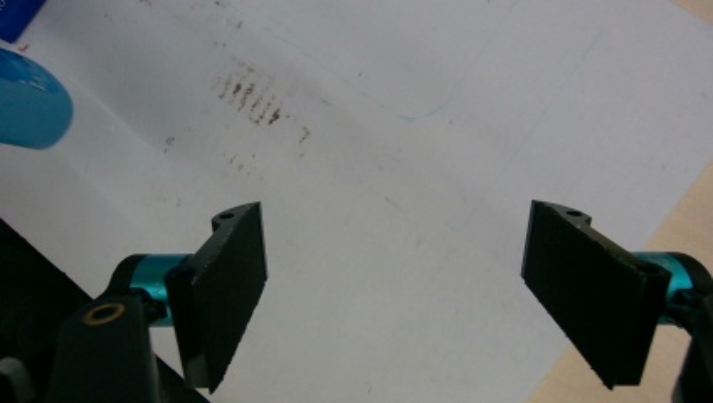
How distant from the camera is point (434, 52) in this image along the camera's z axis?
1.043ft

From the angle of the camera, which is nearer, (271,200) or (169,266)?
(169,266)

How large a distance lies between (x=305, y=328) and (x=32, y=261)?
0.318m

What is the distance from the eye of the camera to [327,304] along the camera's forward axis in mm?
317

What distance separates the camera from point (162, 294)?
2.90 inches

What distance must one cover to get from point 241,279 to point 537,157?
0.935ft

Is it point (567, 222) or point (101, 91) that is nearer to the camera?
point (567, 222)

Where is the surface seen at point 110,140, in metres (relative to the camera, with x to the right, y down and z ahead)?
(-0.236, -0.059, 0.349)

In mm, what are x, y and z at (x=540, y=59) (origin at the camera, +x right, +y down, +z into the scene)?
(156, -120, 308)

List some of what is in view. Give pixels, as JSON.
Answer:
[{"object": "bottle", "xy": [29, 104]}]

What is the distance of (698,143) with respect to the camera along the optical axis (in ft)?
0.954

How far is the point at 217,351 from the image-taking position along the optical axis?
0.075m

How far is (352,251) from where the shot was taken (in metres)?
0.317

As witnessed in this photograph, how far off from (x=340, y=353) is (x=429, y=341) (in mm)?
77

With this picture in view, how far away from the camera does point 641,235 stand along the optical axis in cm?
29.1

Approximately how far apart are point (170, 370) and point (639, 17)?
508mm

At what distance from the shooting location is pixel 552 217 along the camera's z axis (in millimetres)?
94

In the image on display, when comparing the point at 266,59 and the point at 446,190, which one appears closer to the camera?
the point at 446,190
